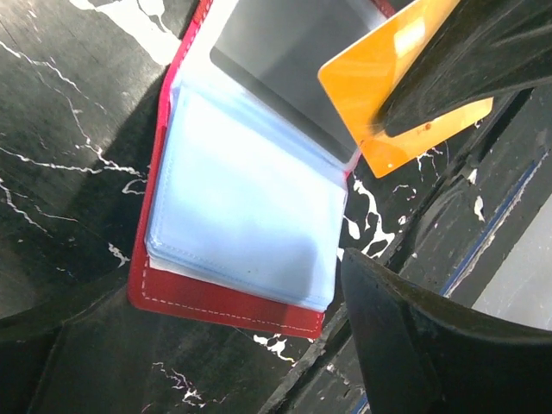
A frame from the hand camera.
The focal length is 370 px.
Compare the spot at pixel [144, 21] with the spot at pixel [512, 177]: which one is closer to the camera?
the spot at pixel [144, 21]
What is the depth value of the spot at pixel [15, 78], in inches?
approximately 4.2 inches
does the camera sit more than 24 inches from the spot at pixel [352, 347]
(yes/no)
no
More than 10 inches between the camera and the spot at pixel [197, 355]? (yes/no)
no
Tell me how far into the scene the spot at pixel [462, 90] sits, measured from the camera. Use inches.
approximately 4.8 inches
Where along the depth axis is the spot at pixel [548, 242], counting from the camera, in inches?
approximately 15.7 inches
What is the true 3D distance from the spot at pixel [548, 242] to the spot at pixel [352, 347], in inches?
approximately 10.9 inches
